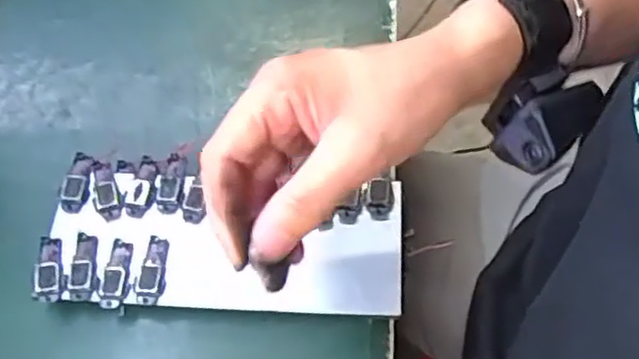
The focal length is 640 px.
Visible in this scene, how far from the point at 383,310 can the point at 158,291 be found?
123mm

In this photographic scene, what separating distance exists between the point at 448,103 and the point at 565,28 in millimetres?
93

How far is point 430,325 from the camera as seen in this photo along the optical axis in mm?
560

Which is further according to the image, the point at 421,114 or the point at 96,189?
the point at 96,189

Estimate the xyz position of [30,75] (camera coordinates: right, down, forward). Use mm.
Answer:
(-201, -72, 446)

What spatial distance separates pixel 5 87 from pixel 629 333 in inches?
15.91

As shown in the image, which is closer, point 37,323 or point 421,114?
point 421,114

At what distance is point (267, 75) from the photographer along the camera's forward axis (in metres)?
0.26

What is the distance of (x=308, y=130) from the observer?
267 millimetres

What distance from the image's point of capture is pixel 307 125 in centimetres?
26.6

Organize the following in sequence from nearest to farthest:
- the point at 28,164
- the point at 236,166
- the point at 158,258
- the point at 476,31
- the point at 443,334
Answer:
the point at 236,166, the point at 476,31, the point at 158,258, the point at 28,164, the point at 443,334

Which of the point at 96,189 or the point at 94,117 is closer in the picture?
the point at 96,189

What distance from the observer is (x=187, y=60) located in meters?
0.45

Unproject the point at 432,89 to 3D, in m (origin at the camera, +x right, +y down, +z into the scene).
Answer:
(0.047, -0.038, 0.267)

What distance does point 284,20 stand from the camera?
1.507ft

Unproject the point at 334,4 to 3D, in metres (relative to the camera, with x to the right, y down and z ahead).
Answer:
(0.011, -0.129, 0.471)

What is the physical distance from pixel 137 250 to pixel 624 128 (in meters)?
0.26

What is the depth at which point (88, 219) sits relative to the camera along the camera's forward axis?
374 mm

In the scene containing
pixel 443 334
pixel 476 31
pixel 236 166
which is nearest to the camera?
pixel 236 166

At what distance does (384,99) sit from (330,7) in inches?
9.21

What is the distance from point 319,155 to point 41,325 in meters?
0.21

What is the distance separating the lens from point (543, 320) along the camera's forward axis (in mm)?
305

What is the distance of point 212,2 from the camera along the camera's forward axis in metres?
0.47
